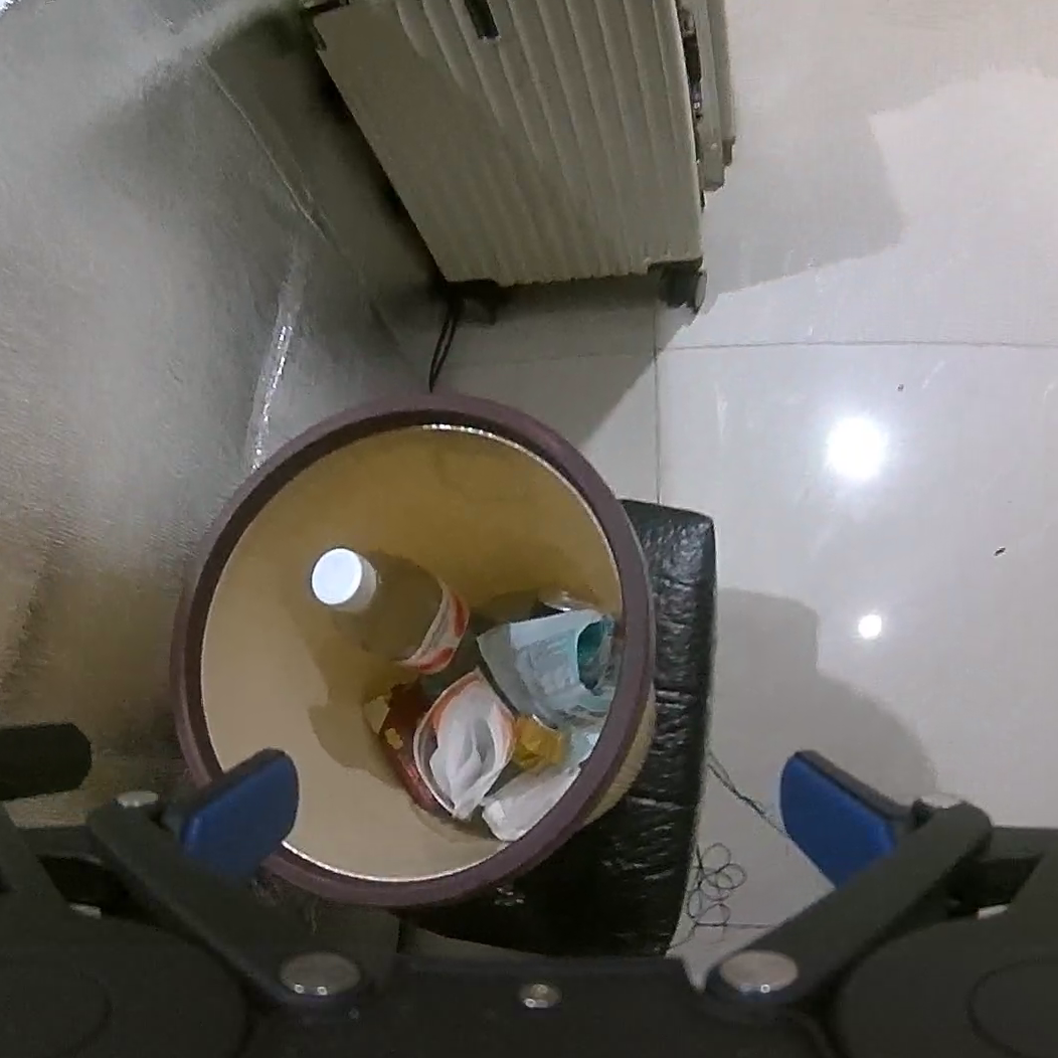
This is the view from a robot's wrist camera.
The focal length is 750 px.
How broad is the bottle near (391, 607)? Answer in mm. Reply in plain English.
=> It's about 58 millimeters across.
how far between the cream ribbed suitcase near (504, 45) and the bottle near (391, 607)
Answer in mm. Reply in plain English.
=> roughly 531 millimeters
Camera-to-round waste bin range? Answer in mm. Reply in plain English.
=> 421 millimeters from the camera.
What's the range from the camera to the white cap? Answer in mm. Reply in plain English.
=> Roughly 386 millimeters.
